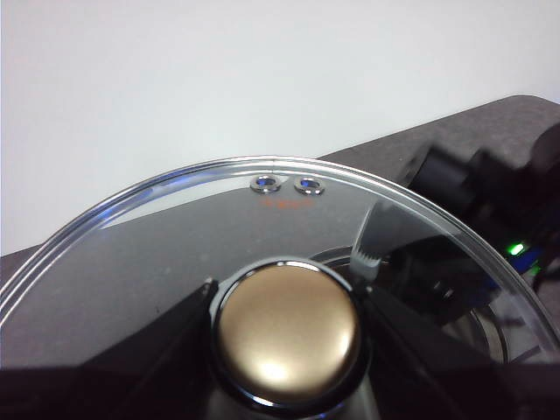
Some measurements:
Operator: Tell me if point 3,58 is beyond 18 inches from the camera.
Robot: yes
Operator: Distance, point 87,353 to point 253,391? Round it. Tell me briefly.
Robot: About 4 inches apart.
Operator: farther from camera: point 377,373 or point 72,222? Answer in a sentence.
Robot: Point 72,222 is the more distant one.
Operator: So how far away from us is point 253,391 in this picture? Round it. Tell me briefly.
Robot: Close to 4 inches.
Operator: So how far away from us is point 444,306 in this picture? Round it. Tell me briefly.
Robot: Estimated at 7 inches.
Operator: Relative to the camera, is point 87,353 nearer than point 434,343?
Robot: no
